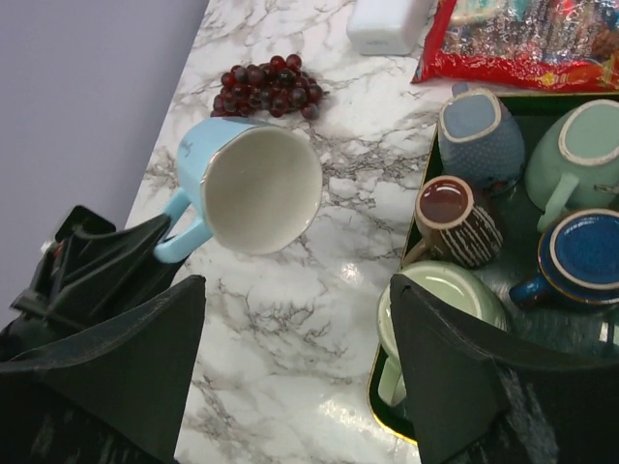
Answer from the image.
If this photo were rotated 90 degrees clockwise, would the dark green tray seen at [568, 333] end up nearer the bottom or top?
Bottom.
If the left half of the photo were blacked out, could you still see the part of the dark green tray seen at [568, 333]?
Yes.
